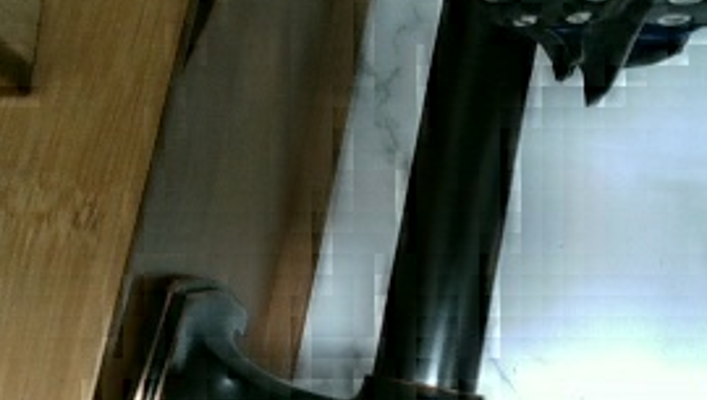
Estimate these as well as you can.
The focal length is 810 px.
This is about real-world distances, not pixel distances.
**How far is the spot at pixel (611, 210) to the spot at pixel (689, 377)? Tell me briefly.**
Approximately 2in.

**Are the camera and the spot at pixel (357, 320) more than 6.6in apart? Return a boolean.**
True

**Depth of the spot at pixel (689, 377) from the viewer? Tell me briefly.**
Roughly 9in from the viewpoint.

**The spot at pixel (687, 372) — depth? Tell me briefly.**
9in, roughly.

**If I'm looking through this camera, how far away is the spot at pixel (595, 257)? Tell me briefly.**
About 9in.

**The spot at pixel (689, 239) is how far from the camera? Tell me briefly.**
The spot at pixel (689, 239) sits about 9in away.

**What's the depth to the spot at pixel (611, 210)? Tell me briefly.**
It's 9in away.

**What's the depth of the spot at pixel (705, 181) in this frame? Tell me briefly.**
Its depth is about 9in.

